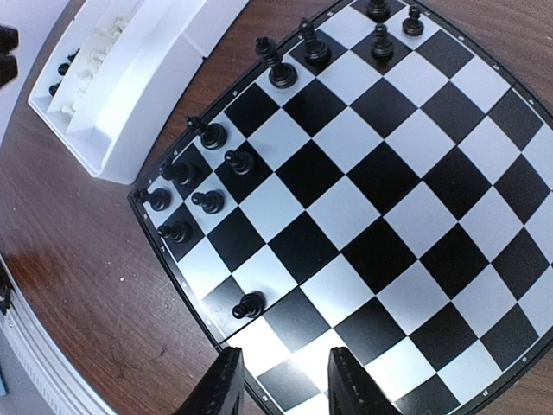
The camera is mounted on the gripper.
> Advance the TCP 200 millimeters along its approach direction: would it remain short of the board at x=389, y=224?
no
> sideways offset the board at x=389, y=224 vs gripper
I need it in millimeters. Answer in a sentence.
To line the gripper up with the board at x=389, y=224, it needs to move 59 millimeters to the right.
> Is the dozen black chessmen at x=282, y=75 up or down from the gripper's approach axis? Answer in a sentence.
To aim directly at the dozen black chessmen at x=282, y=75, the end effector must shift, in its own frame, up.
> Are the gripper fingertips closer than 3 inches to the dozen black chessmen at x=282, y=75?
no
